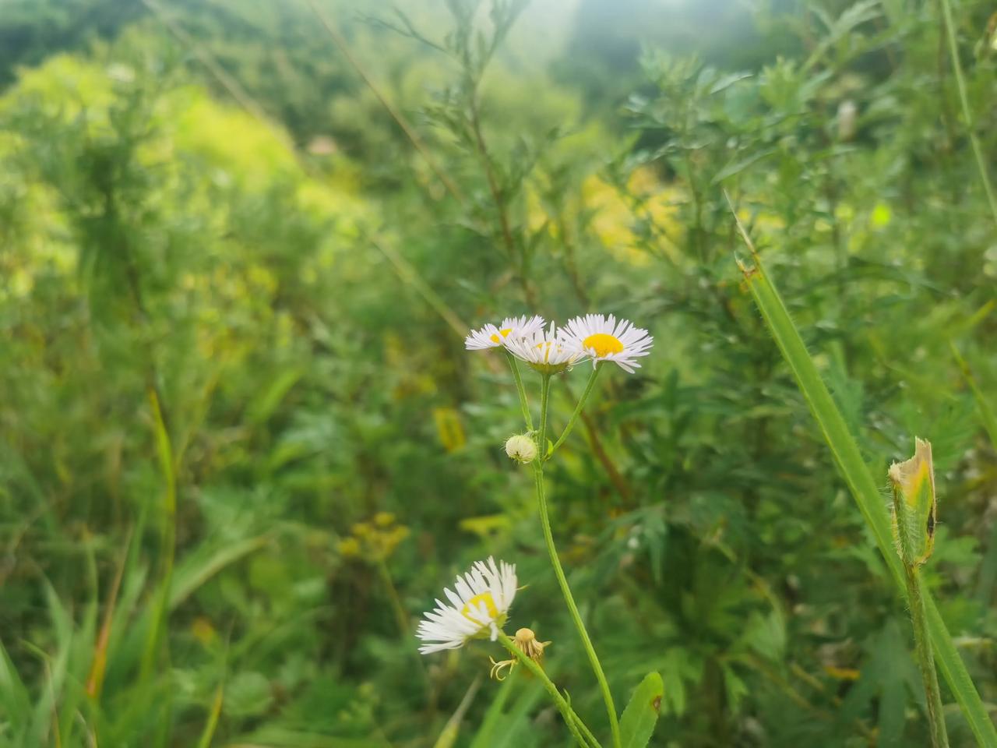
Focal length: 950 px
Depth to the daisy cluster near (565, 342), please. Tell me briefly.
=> 0.138 m.
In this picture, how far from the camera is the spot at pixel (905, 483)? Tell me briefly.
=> Estimated at 0.121 m.
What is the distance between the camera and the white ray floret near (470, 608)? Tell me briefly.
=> Estimated at 0.123 m.
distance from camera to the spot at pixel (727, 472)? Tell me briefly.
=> 0.206 m or so.
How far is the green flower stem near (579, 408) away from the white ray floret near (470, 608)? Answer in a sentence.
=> My estimate is 0.029 m.
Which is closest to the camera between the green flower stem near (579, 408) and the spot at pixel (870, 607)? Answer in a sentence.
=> It looks like the green flower stem near (579, 408) is nearer.
